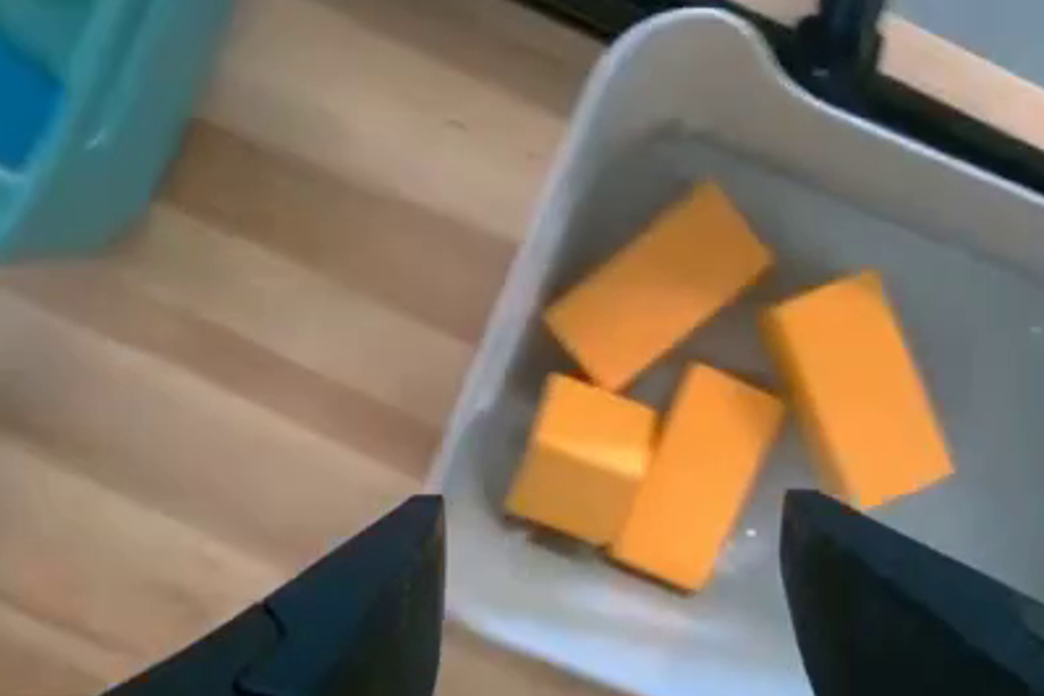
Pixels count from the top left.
the orange cube at pixel (582, 472) real width = 3.0 centimeters
camera-to-orange cube at pixel (582, 472) distance = 22.2 centimeters
